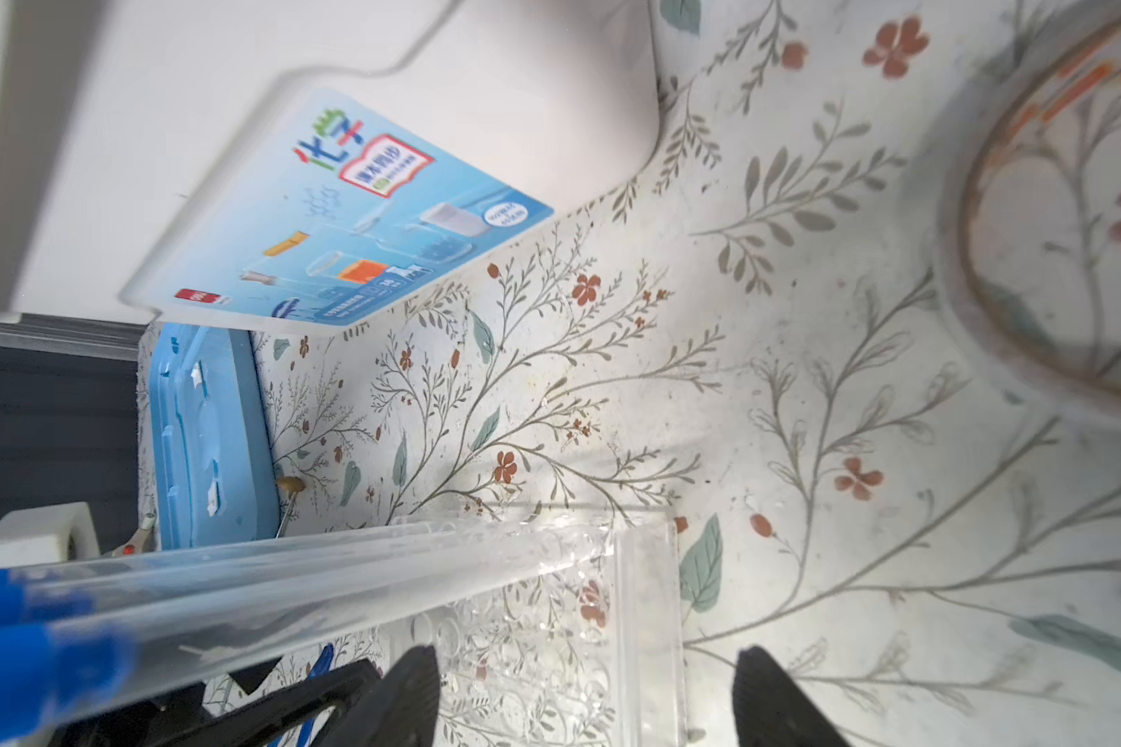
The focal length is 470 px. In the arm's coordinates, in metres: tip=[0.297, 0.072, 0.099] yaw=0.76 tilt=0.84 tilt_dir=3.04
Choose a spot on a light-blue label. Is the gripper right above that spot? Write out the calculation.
Light-blue label: at (354, 213)
Where the gripper would land: (726, 587)
Offset right in the image ≈ -0.109 m
Offset up in the image ≈ 0.130 m
Image right, in the arm's axes = (cos(yaw), sin(yaw)) = (cos(0.76), sin(0.76)) = (0.725, 0.689)
Image up, in the arm's axes = (-sin(yaw), cos(yaw)) = (-0.689, 0.725)
Move = offset right * image right + offset up * image up = -0.109 * (0.725, 0.689) + 0.130 * (-0.689, 0.725) = (-0.169, 0.019) m
Goal = tip + move = (0.297, 0.072) + (-0.169, 0.019) = (0.128, 0.091) m
Length of the move = sqrt((-0.169)^2 + 0.019^2) = 0.170 m
Lined up (within 0.02 m)? 0.170 >= 0.02, so no
